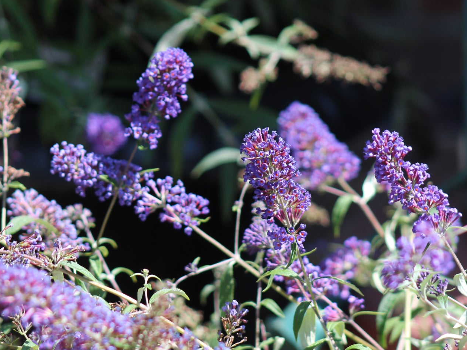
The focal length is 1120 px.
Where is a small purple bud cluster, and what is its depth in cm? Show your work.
Pixel: (276, 186)
Edges: (256, 129), (300, 247)
Apparent span = √((300 − 256)² + (247 − 129)²) = 126 px
True span ≈ 7.5 cm
Depth = focal length × true span / apparent span = 1120 × 7.5 / 126 = 66.7 cm
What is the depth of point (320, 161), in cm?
92.5
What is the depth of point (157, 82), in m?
0.740
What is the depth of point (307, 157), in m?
0.923
